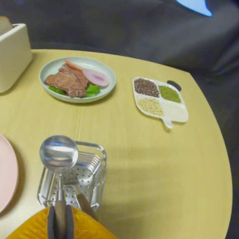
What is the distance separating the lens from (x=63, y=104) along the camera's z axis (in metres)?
0.381

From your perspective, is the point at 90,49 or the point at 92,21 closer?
the point at 92,21

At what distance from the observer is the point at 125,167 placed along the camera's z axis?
31.4cm

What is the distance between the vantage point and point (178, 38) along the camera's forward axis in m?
0.579

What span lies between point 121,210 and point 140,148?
15.2cm

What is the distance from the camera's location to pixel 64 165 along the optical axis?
0.539ft

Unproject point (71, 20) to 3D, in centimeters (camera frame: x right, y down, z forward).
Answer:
(-14.2, -46.6, 54.5)

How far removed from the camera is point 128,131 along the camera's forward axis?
0.374 m

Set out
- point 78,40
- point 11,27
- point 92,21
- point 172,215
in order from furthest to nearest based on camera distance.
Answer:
1. point 78,40
2. point 92,21
3. point 11,27
4. point 172,215

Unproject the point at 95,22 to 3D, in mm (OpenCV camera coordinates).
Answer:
(-52, -449, 559)

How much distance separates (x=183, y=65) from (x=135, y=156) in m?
0.568

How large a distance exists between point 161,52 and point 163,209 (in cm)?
64.1

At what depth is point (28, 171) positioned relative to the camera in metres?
0.253

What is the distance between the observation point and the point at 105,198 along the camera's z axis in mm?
262

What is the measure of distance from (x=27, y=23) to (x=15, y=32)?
0.307 metres

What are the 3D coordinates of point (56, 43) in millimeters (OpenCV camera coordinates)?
(-239, -393, 629)

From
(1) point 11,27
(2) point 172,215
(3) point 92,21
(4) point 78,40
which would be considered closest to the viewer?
(2) point 172,215

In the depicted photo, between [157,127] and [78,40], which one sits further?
[78,40]

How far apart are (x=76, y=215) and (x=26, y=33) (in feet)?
1.756

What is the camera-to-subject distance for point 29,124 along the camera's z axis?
12.61 inches

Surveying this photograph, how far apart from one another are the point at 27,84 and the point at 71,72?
5.07 inches

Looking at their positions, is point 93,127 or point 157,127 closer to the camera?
point 93,127

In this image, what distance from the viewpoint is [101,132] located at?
13.96 inches
